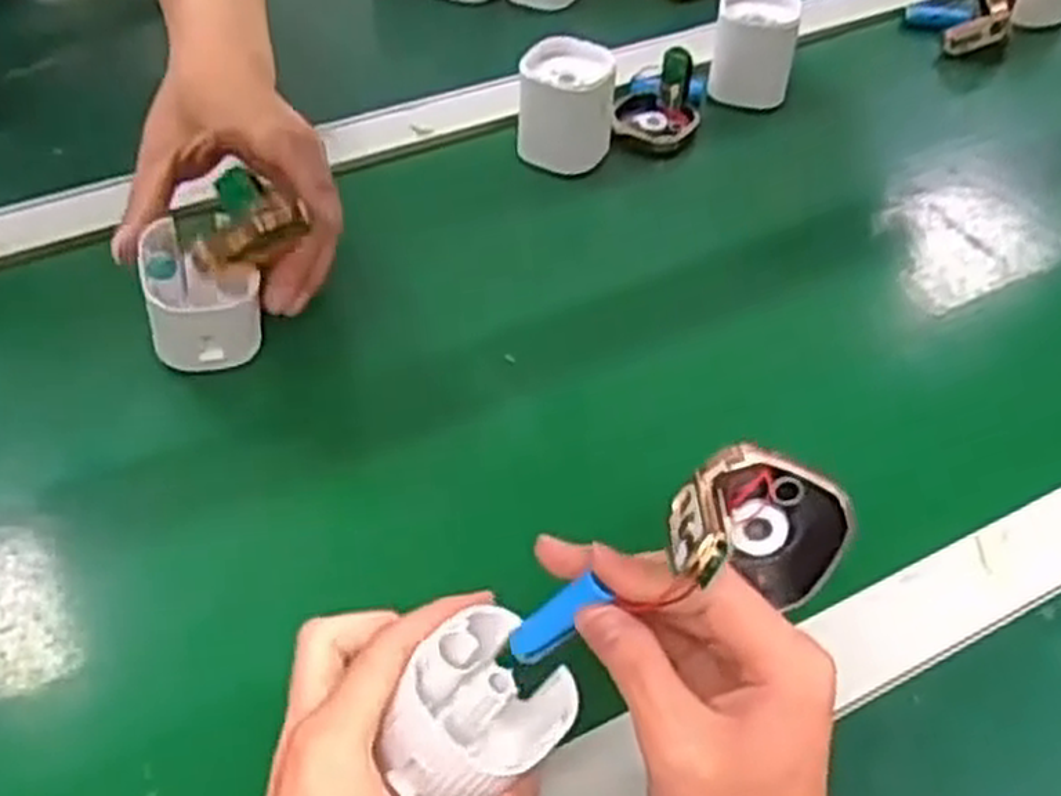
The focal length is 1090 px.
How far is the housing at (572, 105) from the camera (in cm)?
70.9
